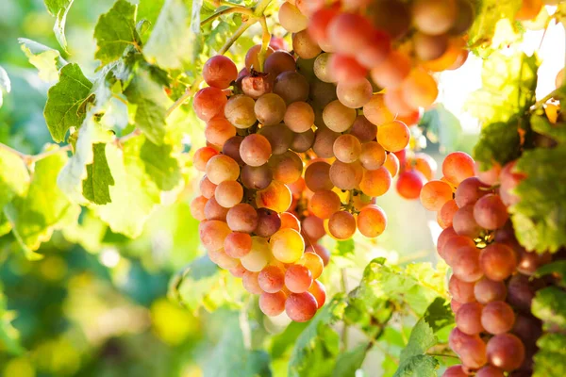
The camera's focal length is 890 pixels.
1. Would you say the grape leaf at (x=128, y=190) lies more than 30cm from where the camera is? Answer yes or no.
yes
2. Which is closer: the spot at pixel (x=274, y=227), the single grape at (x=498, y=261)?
single grape at (x=498, y=261)
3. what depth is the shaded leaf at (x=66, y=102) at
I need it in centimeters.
47.0
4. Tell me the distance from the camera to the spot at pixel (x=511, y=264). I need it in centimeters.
37.1
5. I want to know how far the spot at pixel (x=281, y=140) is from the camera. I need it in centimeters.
42.7
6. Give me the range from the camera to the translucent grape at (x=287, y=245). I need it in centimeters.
42.9
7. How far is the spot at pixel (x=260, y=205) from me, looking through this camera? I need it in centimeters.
44.0
